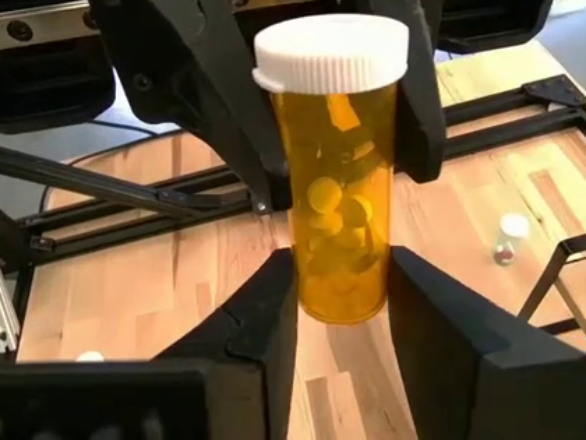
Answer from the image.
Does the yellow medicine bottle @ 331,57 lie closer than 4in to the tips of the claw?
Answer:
yes
